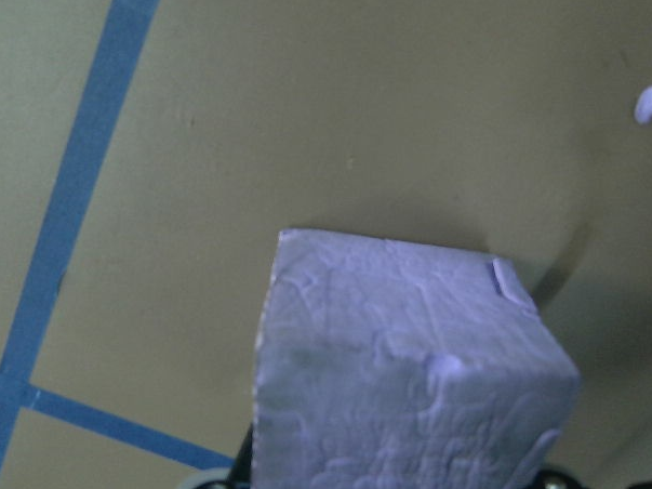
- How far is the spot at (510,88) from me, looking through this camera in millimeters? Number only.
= 133
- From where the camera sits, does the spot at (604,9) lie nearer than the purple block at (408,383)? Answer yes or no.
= no
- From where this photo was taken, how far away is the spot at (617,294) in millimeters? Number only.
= 156
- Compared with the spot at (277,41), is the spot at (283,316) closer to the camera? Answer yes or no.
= yes
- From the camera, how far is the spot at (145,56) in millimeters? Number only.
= 130
